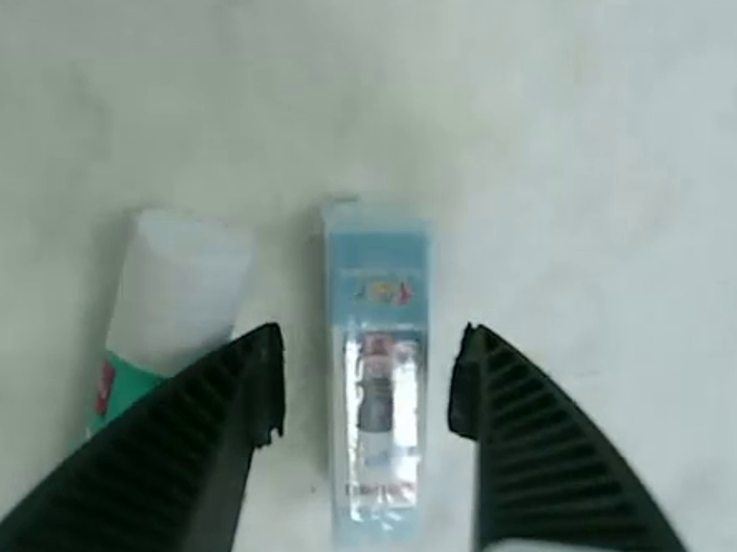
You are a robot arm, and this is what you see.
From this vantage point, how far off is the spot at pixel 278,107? about 12.5 cm
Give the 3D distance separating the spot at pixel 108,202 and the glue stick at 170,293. about 2.1 cm
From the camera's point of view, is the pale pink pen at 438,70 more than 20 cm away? I can't answer that: there isn't a pale pink pen in the photo.
